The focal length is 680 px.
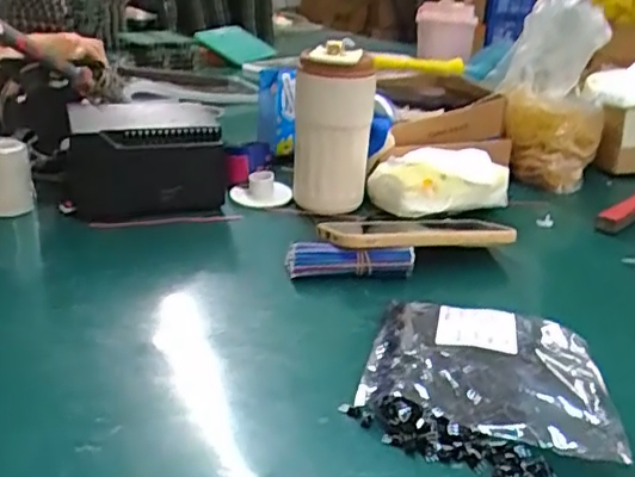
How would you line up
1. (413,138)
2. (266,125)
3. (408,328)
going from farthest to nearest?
(266,125), (413,138), (408,328)

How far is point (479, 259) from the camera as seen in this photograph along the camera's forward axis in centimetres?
60.9

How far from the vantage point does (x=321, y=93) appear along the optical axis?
652mm

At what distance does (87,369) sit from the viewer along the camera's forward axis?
43.0 centimetres

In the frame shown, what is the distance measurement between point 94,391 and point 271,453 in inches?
4.76

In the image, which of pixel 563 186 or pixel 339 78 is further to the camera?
pixel 563 186

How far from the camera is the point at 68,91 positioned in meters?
0.79

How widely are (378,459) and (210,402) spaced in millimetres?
105

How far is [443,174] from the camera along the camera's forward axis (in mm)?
665

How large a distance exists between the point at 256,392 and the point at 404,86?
572mm

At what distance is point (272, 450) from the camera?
36.2 centimetres

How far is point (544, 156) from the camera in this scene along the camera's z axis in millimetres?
795

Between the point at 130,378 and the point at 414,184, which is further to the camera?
the point at 414,184

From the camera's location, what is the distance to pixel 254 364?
43.8cm

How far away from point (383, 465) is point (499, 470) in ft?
0.20

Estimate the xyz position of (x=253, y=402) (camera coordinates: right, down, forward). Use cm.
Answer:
(-3.8, 9.7, 40.3)

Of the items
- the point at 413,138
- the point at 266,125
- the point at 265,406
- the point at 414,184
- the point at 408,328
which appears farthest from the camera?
the point at 266,125

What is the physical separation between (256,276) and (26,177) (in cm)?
24.4

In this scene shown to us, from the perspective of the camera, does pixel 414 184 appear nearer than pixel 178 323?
No

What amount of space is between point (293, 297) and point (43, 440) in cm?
22.0

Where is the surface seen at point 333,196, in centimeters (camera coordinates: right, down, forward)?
(1.6, -4.2, 67.7)

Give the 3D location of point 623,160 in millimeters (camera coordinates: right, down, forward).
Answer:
(383, -98, 850)

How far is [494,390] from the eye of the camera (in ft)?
1.33
